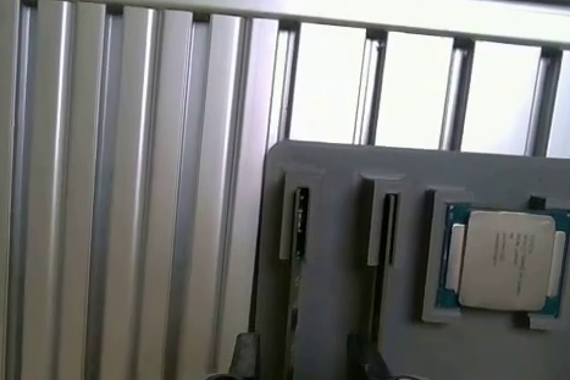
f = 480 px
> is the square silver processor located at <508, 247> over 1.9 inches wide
No.
